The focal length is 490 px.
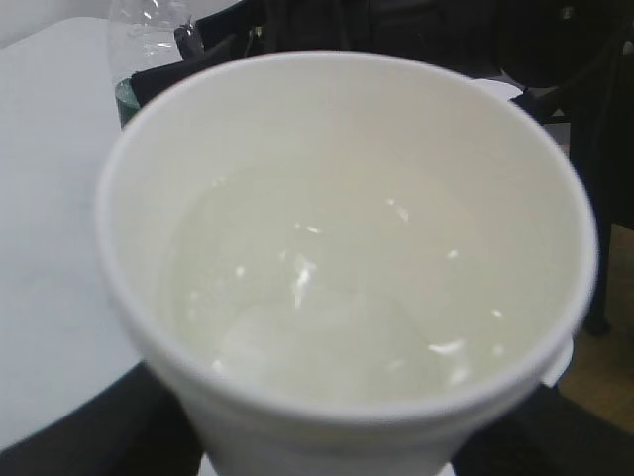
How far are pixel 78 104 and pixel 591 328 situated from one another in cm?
123.5

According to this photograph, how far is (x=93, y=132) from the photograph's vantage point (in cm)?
43.6

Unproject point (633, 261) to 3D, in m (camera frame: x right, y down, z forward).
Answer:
(0.902, 0.112, 1.402)

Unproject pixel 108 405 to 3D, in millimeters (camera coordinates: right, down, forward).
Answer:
(-31, 27, 72)

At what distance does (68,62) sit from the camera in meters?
0.540

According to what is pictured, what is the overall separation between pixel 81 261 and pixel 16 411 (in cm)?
10.5

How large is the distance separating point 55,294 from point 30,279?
2.2 cm

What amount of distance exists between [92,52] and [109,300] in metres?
0.392

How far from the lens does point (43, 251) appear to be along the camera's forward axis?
319 millimetres

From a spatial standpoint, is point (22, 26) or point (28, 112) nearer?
point (28, 112)

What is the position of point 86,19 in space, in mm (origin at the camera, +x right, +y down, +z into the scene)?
(-302, -265, 645)

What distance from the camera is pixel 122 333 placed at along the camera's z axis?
0.906 ft

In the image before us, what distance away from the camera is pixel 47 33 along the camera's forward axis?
1.956ft

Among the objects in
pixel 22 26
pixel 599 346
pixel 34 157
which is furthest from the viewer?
pixel 599 346

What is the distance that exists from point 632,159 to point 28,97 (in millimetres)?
986

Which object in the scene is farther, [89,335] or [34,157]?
[34,157]

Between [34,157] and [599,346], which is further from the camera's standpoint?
[599,346]

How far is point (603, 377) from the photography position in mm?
1117

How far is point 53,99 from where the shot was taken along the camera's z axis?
0.475 meters

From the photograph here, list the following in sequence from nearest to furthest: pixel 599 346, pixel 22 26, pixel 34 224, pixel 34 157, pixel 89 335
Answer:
pixel 89 335
pixel 34 224
pixel 34 157
pixel 22 26
pixel 599 346

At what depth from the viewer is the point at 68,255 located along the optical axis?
31.9 centimetres

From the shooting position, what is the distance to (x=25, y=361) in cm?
25.6

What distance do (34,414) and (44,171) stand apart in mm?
214
